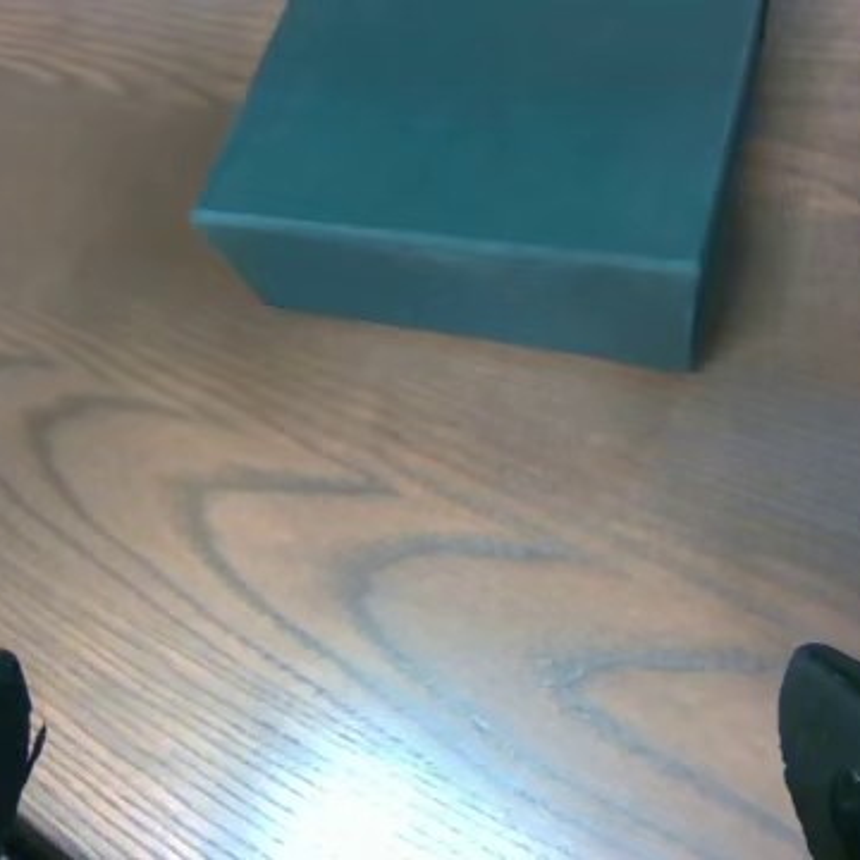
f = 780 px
How much distance separates the camera from the box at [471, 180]? (Unit: cm) Digits only.
=> 28.5
For alignment with the box, what lateral step should the arm take? (Unit: cm)
=> right: 2.8
